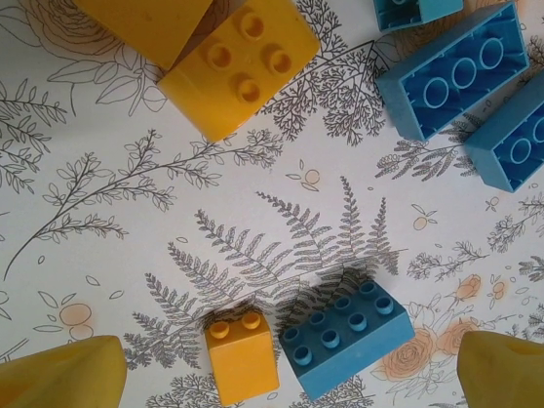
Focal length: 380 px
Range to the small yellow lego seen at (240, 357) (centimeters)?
Approximately 18.6 centimeters.
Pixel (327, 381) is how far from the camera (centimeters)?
Approximately 18.5 centimeters.
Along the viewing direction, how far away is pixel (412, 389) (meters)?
Approximately 0.252 meters.
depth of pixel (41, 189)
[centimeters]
Approximately 15.4 centimeters.
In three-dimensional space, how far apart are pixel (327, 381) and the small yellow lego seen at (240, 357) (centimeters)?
Approximately 4.5 centimeters.
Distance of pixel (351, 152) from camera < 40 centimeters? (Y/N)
Y.
